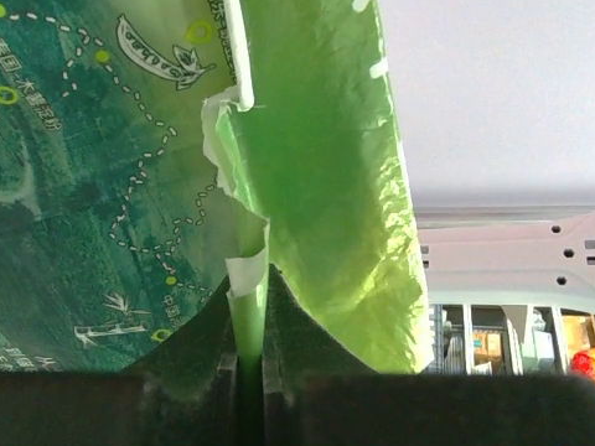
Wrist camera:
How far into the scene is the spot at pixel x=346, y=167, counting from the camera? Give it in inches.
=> 5.0 in.
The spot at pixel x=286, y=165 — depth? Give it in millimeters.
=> Its depth is about 127 mm.
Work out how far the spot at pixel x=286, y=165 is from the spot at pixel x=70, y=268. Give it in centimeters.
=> 6.8 cm
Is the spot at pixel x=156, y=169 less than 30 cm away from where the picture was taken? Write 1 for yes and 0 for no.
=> 1
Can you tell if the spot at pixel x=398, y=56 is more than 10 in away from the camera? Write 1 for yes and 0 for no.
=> 1
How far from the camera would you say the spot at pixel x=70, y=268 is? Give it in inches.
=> Roughly 5.7 in from the viewpoint.
